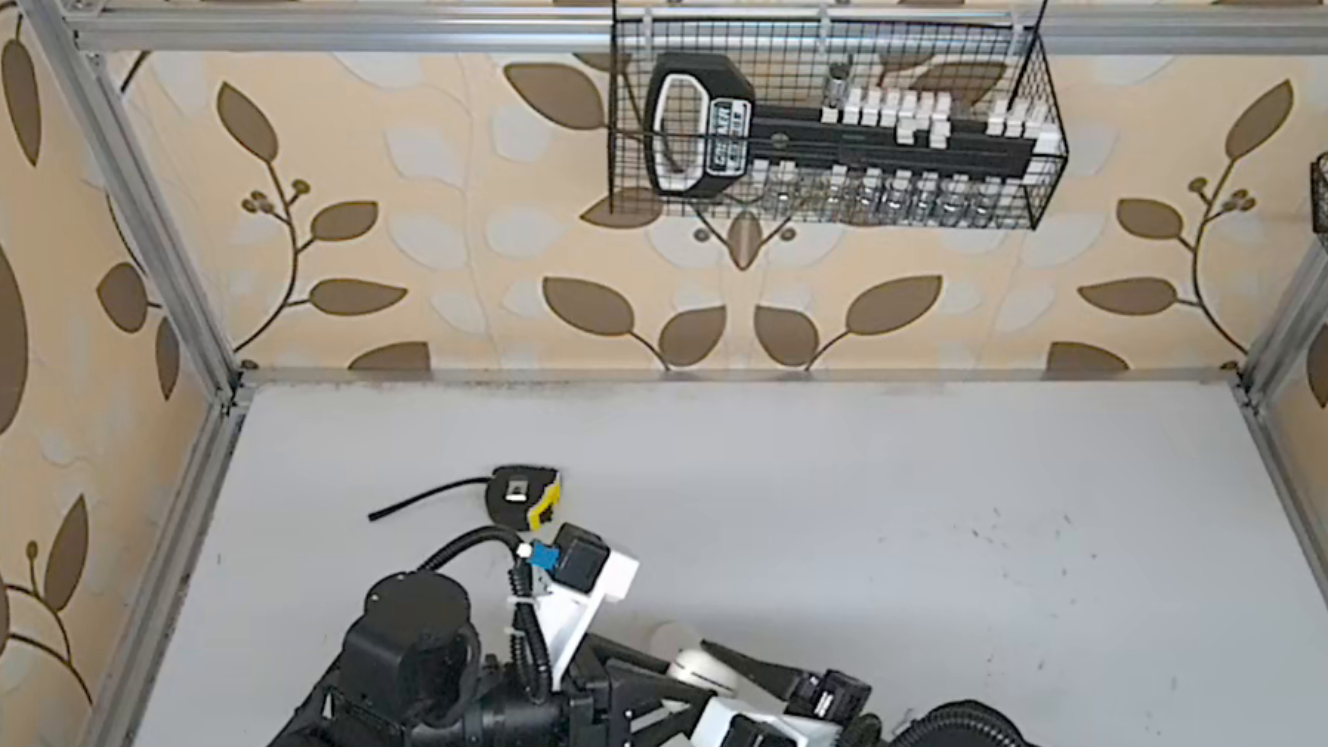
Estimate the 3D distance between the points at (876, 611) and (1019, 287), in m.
0.397
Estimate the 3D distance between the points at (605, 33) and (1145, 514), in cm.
69.9
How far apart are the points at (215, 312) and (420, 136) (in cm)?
34.5
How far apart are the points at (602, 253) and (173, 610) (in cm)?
55.4
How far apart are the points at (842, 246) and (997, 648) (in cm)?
43.3
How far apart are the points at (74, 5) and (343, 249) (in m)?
0.316
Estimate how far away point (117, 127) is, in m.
1.008
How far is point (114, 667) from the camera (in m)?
1.051
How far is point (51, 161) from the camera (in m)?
0.944
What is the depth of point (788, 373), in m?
1.262
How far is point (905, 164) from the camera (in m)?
0.864
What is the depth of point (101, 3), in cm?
92.4
